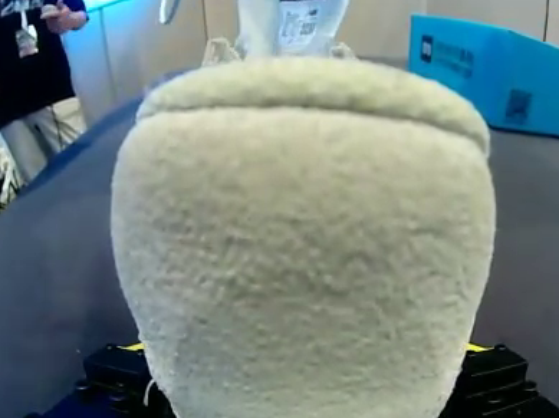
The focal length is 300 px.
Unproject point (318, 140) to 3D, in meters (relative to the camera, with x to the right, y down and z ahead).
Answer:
(0.005, -0.010, 0.041)

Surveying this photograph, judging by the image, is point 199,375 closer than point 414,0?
Yes

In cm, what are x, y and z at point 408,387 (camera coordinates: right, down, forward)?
(2.4, 3.4, 4.7)

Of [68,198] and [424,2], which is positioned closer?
[68,198]

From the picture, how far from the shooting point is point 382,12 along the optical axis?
1.349m

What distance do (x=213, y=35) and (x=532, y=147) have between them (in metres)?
1.897

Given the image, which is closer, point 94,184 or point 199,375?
point 199,375

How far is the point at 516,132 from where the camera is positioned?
0.317 m

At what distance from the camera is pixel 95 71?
1.619 m

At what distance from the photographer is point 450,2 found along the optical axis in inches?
49.44

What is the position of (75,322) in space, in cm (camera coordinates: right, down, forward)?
(-12.5, 6.6, 14.3)

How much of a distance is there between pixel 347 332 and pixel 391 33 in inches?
72.03

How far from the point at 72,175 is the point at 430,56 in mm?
619

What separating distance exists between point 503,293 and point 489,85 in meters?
0.324

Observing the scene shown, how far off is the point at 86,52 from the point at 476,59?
2.138 m

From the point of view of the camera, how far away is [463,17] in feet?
4.192

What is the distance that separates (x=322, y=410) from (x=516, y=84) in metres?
0.430

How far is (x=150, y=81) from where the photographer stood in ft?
5.911

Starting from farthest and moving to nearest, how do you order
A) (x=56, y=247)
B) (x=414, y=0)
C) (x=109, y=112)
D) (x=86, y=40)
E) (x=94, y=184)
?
(x=86, y=40) > (x=414, y=0) > (x=109, y=112) > (x=94, y=184) > (x=56, y=247)

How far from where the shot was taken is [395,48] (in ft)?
4.881

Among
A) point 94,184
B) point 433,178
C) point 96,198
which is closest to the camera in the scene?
point 433,178

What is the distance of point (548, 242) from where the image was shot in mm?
156

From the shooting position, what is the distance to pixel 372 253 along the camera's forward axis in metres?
0.042
